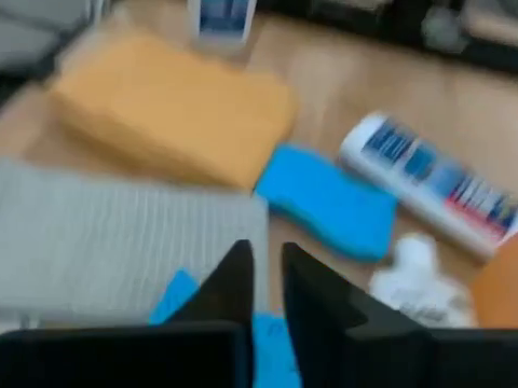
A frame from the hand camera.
- How long is the blue sponge near x=341, y=208 in actual size?
(A) 18.7 cm
(B) 9.7 cm
- B
